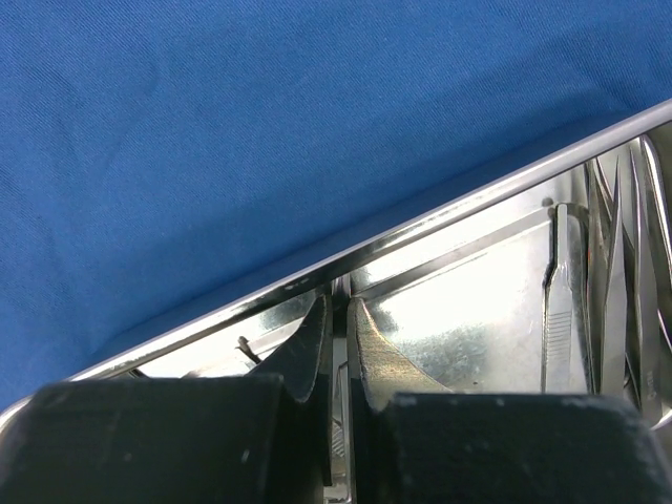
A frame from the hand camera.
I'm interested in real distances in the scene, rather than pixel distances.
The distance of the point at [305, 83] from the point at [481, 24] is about 5.6 cm.
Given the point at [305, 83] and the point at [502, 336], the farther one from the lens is the point at [502, 336].
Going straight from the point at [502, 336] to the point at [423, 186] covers 7.0 cm.
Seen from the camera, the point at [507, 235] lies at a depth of 14.9 cm.
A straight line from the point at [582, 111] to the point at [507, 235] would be 4.7 cm long.
